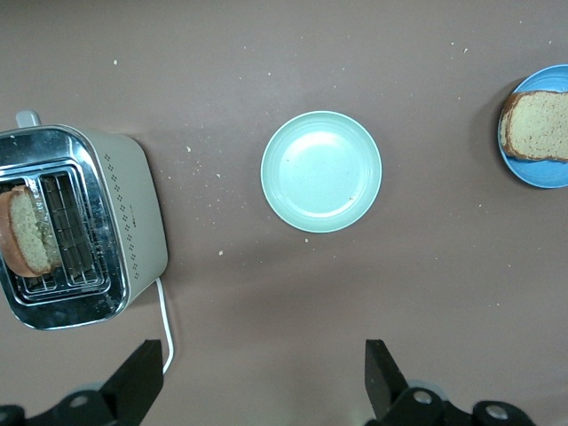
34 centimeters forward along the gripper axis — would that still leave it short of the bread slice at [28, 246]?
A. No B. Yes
A.
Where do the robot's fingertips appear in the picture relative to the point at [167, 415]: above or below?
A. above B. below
A.
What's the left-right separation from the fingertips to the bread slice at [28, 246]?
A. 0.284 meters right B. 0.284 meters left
B.
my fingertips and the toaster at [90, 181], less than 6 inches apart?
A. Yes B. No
B.
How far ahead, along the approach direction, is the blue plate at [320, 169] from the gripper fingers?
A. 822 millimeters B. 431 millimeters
B.
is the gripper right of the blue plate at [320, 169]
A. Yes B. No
B.
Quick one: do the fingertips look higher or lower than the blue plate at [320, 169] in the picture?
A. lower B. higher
A.
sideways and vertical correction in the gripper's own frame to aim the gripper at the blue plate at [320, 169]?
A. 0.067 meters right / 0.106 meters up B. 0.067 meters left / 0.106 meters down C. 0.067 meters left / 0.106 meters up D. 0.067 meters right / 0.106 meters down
A.
